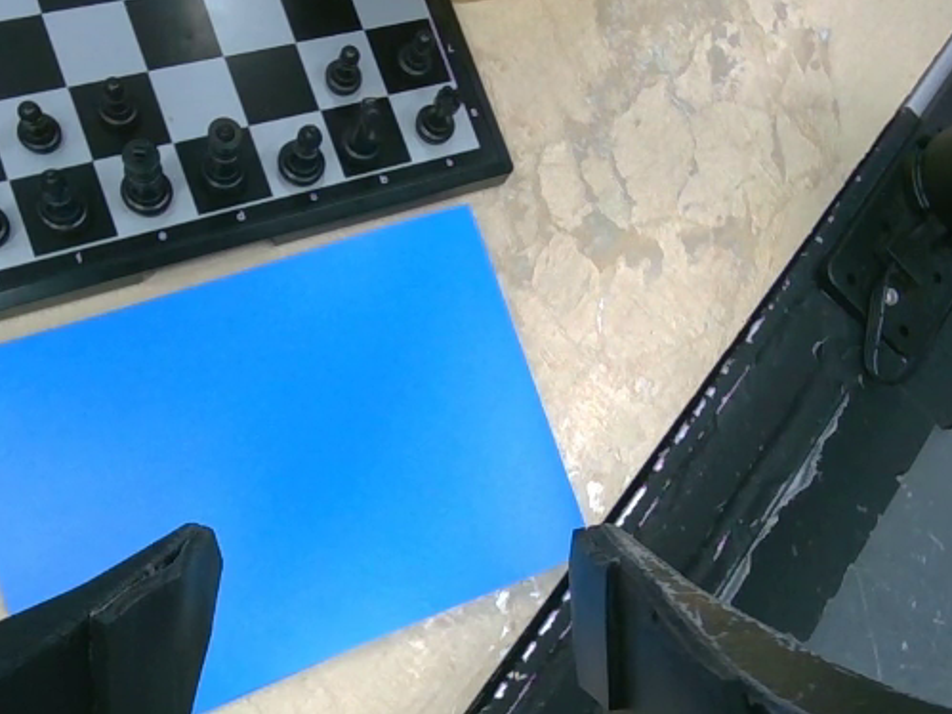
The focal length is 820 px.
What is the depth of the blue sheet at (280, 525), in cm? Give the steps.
Real size ≈ 15.7 cm
Edge pixels: (203, 286), (323, 658)
Size in pixels = √((323 - 203)² + (658 - 286)²) = 391 px
Distance from the camera = focal length × real size / size in pixels = 820 × 15.7 / 391 = 32.9 cm
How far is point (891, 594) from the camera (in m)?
0.405
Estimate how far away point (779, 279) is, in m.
0.425
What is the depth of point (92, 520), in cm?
31.2
